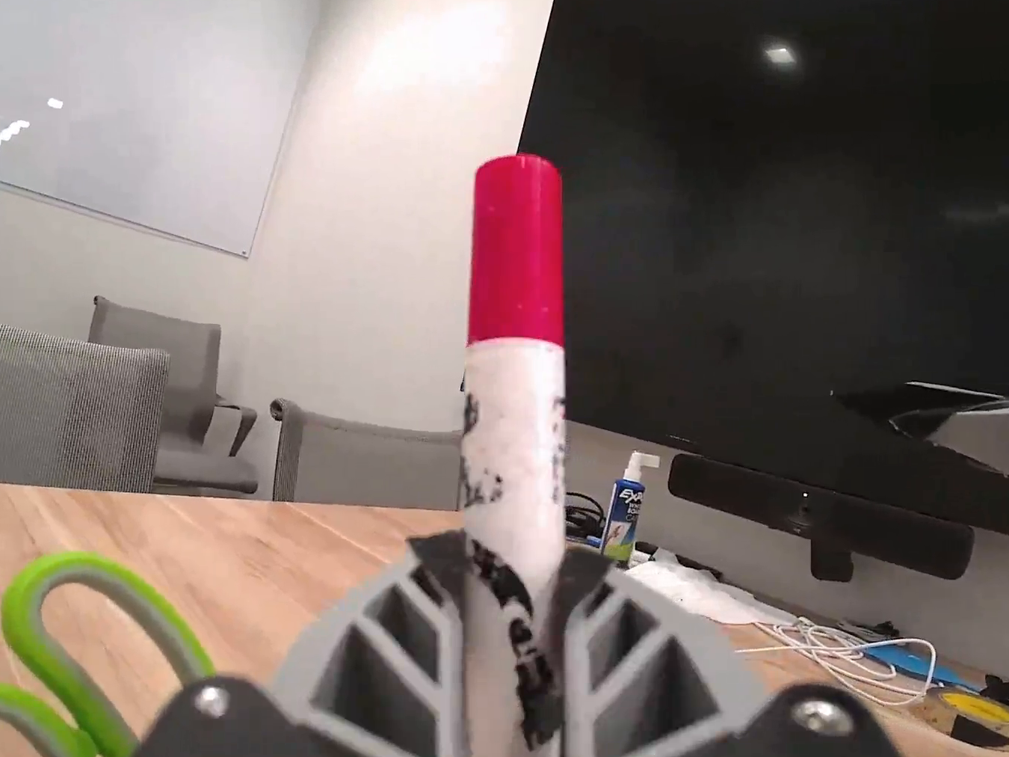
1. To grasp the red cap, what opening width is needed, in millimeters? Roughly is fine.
15 millimetres
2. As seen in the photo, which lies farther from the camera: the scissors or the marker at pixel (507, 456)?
the scissors
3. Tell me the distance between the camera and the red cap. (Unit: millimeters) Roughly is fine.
124 millimetres
